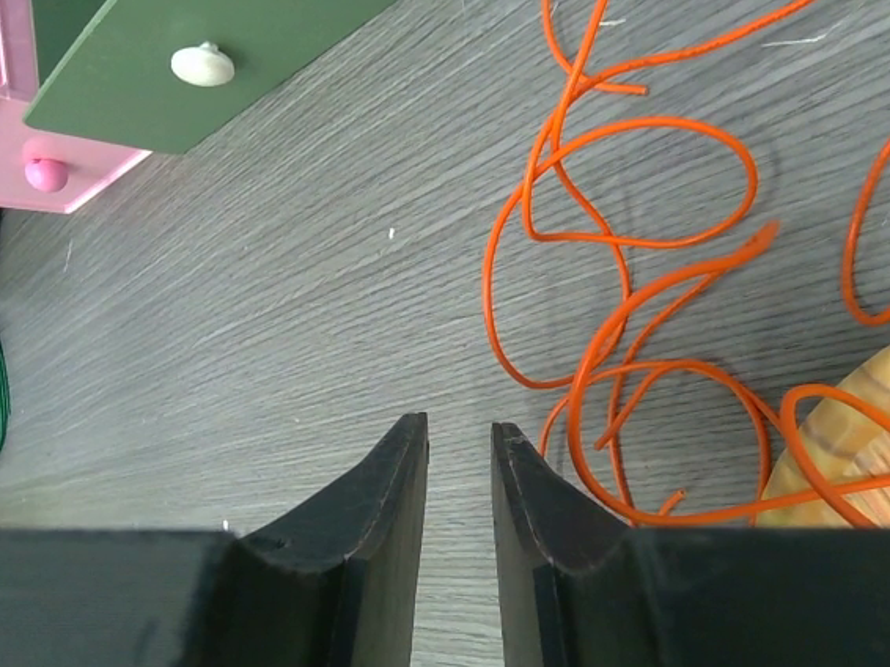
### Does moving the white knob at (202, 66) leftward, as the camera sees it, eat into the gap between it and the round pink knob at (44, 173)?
yes

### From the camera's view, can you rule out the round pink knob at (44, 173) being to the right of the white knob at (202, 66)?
yes

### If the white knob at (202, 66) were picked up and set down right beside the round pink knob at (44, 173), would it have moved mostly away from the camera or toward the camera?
away from the camera

